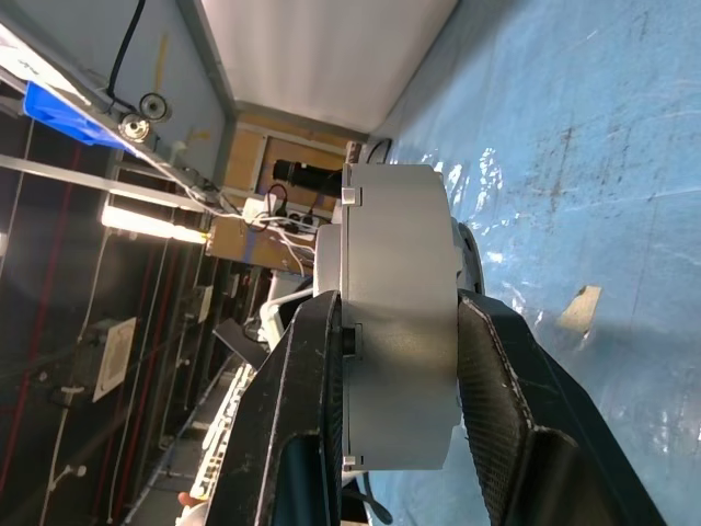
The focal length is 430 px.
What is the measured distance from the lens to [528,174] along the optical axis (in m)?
0.320

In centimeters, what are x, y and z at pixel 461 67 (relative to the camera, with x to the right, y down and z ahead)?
(15.5, -26.9, 58.7)

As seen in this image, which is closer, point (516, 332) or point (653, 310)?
point (516, 332)

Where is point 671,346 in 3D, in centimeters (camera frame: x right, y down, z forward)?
(12.6, 3.1, 16.9)

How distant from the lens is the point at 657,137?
0.206 metres

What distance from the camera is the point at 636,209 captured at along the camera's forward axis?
0.206 m

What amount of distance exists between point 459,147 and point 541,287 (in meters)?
0.282

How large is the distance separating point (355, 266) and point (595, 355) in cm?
16.9

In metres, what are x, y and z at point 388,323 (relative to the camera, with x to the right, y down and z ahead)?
(0.009, 0.012, 0.091)

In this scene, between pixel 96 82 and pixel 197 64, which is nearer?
pixel 96 82

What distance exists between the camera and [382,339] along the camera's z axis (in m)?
0.092

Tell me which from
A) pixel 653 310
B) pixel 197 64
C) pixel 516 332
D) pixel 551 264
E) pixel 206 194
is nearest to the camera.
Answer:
pixel 516 332

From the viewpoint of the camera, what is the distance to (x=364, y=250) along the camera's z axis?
0.311 ft

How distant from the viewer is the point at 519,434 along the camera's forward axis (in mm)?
61

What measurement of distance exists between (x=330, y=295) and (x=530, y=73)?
14.01 inches

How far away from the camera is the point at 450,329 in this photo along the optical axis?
92 millimetres

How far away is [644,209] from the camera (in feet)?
0.661

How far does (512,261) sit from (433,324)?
24.1 cm

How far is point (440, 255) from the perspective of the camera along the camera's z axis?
0.309 ft

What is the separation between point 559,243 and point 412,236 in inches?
7.87

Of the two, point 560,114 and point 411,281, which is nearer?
point 411,281

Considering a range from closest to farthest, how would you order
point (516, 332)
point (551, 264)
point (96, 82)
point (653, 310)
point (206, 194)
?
point (516, 332) → point (653, 310) → point (551, 264) → point (96, 82) → point (206, 194)

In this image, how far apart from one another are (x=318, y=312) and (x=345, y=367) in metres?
0.017
